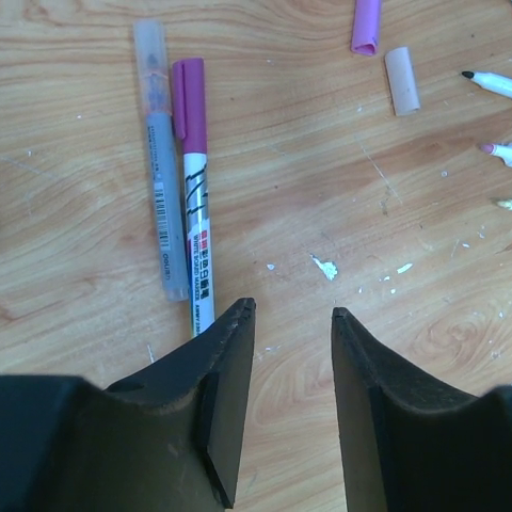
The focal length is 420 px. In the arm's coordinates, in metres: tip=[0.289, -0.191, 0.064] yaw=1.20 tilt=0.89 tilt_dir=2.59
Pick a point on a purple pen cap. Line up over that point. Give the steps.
Purple pen cap: pixel (188, 69)
Where the gripper would land: (268, 296)
Gap right in the image ≈ -0.039 m
Gap up in the image ≈ 0.098 m
Image right, in the arm's axes = (cos(yaw), sin(yaw)) = (cos(1.20), sin(1.20)) = (0.362, 0.932)
Image up, in the arm's axes = (-sin(yaw), cos(yaw)) = (-0.932, 0.362)
Move = gap right × image right + gap up × image up = -0.039 × (0.362, 0.932) + 0.098 × (-0.932, 0.362) = (-0.105, -0.001) m
Target = tip + move = (0.289, -0.191) + (-0.105, -0.001) = (0.184, -0.192) m
Distance to move = √((-0.105)² + (-0.001)²) = 0.105 m
Lined up before the move (within 0.02 m)? 0.105 ≥ 0.02, so no
